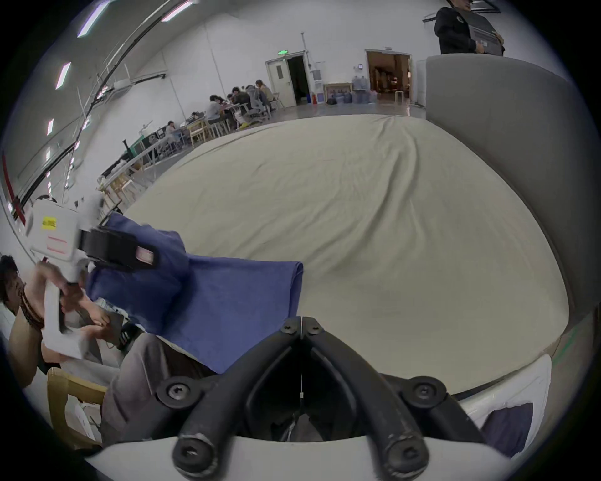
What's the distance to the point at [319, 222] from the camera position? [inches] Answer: The distance between the lens and the point at [319, 222] is 13.9 inches.
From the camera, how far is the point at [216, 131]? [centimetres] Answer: The range from the camera to the point at [216, 131] is 404.3 centimetres.
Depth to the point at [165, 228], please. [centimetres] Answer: The z-distance from the camera to the point at [165, 228] is 48.0 centimetres.
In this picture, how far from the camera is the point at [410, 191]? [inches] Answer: Looking through the camera, the point at [410, 191] is about 14.4 inches away.
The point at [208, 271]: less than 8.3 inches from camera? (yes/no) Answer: No
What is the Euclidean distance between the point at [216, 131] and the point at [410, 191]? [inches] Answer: The vector from the point at [216, 131] to the point at [410, 191] has a length of 213.2 inches.
